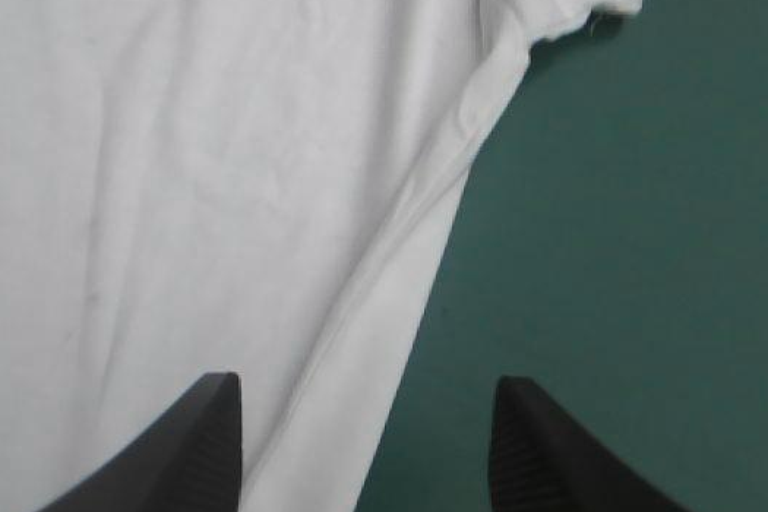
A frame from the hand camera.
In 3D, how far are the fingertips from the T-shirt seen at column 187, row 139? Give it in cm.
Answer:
17.3 centimeters.
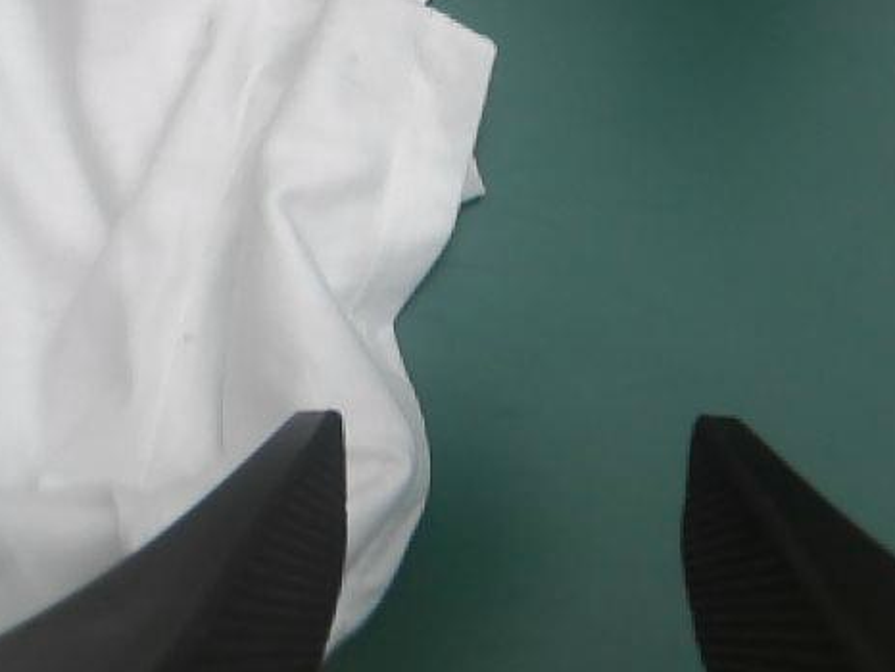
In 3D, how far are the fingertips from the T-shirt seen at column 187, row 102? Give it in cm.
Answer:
18.7 centimeters.
